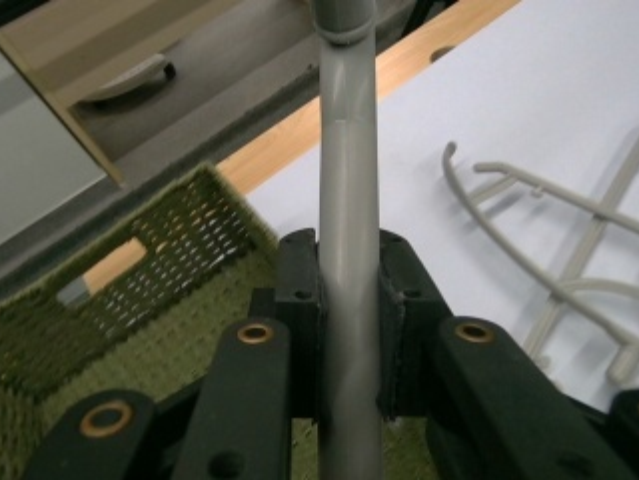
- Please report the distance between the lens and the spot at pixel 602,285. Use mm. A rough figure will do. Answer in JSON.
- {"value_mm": 332}
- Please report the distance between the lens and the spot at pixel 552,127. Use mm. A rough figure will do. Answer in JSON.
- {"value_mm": 457}
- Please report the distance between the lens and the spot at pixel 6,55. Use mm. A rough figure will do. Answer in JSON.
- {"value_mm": 1075}
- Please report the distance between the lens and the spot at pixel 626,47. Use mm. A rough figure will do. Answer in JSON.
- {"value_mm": 501}
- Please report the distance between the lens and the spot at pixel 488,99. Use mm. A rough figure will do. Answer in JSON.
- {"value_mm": 500}
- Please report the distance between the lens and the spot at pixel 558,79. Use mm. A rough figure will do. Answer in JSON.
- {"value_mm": 495}
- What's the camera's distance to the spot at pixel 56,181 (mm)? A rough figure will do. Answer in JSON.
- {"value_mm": 1332}
